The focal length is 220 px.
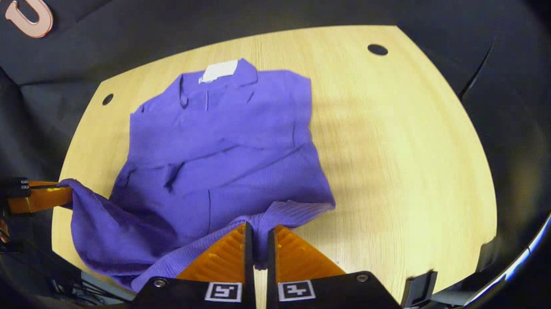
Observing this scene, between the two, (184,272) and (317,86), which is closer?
(184,272)

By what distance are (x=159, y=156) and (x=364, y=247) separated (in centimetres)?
39.3

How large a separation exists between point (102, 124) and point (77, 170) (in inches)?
7.06

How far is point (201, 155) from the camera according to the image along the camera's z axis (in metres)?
0.353

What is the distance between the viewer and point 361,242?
0.878ft

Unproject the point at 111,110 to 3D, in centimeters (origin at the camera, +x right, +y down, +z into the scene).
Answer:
(-49.2, -14.2, 49.6)

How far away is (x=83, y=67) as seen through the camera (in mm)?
463

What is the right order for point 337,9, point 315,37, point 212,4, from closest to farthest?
point 212,4, point 337,9, point 315,37

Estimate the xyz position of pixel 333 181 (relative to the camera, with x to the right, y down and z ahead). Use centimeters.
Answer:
(8.9, 4.8, 31.9)

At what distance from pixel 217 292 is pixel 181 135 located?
0.376m

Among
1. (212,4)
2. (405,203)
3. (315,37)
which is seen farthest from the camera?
(315,37)

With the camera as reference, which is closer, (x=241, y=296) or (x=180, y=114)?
(x=241, y=296)

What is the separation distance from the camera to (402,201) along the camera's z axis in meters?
0.283

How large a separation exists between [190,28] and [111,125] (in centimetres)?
38.0

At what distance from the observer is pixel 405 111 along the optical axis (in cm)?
35.8

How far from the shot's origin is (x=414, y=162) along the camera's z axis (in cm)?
30.7

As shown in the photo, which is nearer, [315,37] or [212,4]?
[212,4]

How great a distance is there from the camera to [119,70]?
54.9 centimetres

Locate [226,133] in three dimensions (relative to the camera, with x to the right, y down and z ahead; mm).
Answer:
(-88, -43, 379)

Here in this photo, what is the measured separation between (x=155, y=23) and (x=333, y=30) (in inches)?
19.69

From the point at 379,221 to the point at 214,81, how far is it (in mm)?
461

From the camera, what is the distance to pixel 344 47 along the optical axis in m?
0.467

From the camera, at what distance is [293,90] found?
1.342ft
